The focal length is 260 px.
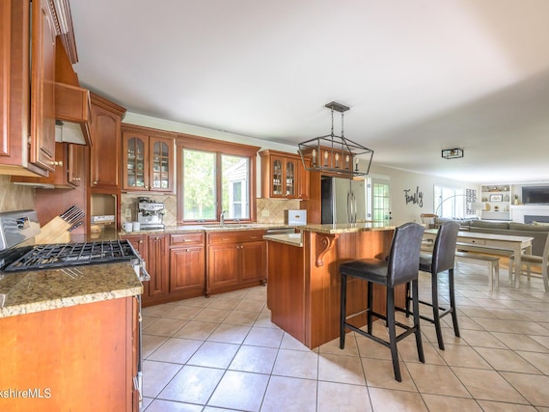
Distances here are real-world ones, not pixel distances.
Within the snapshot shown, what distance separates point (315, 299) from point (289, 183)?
2754mm

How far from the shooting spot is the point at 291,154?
4.60m

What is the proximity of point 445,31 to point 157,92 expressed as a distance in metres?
2.59

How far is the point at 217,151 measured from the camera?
4089 mm

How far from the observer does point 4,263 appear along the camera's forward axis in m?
1.25

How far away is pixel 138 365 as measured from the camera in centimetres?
132

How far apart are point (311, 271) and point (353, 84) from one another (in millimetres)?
1811

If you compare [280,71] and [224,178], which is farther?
[224,178]

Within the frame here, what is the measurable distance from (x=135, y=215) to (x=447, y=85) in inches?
151

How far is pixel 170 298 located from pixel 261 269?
1.24 metres

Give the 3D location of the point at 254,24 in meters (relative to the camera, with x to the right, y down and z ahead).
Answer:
(-0.13, -1.19, 1.74)

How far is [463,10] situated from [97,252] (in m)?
2.62

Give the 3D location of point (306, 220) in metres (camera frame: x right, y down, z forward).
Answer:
(0.61, 0.27, 4.93)

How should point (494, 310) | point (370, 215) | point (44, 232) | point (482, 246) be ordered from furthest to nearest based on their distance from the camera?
point (370, 215) > point (482, 246) > point (494, 310) > point (44, 232)

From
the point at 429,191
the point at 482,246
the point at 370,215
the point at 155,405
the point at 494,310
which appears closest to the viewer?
the point at 155,405

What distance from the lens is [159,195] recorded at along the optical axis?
365cm

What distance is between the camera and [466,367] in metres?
1.86

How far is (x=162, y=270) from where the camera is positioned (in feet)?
10.3

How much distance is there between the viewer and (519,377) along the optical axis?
173cm

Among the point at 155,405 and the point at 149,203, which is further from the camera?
the point at 149,203

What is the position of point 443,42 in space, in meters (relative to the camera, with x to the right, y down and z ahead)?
(1.21, -1.16, 1.82)

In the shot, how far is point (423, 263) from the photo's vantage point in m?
2.26

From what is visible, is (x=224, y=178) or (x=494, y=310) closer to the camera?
(x=494, y=310)
